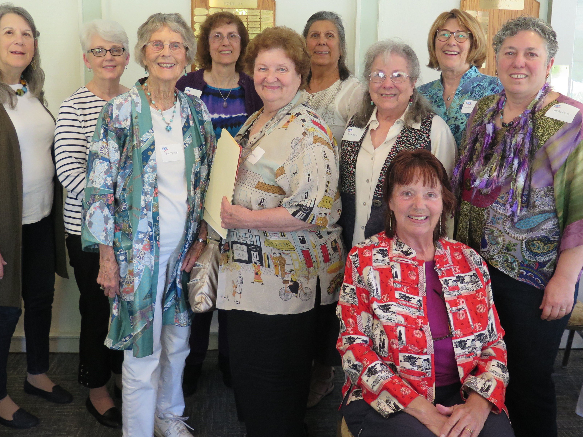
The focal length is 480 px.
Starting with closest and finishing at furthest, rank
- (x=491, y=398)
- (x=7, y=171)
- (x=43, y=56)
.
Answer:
1. (x=491, y=398)
2. (x=7, y=171)
3. (x=43, y=56)

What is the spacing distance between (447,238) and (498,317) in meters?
0.32

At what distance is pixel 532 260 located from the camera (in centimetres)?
174

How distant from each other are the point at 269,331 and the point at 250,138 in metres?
0.77

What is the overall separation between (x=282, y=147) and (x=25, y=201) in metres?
1.40

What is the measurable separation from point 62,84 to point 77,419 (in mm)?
1966

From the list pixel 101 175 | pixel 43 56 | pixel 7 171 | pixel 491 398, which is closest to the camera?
pixel 491 398

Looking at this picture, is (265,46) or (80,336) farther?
(80,336)

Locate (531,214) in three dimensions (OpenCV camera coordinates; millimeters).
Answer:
(852, -15, 1724)

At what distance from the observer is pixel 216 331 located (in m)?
3.32

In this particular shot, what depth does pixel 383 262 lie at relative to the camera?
5.54ft

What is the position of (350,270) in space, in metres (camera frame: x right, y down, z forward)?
(0.21, 0.19, 1.72)

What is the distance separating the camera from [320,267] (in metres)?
1.89

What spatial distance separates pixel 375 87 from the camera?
199cm

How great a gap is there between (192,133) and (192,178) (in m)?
0.19

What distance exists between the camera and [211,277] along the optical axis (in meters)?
1.95

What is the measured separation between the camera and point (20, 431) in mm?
2340

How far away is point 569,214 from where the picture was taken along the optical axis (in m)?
1.67

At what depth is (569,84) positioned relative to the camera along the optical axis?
3201mm

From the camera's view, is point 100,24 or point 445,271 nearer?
point 445,271

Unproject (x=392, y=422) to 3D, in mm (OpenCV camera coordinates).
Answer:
(316, 636, 1507)

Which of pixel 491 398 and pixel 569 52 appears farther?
pixel 569 52

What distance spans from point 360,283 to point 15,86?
1.90 metres
